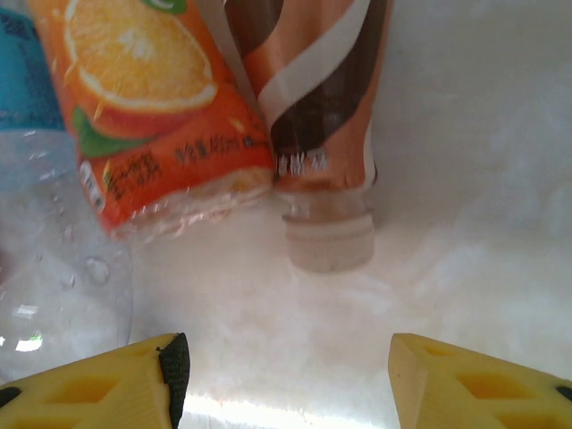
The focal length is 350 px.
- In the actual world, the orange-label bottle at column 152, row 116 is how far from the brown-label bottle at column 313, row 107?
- About 46 mm.
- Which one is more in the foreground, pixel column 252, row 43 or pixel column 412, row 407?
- Pixel column 412, row 407.
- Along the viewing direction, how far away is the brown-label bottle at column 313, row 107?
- About 105 mm.
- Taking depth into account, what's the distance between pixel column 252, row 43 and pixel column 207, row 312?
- About 114 mm.
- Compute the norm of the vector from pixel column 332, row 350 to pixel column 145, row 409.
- About 95 mm.
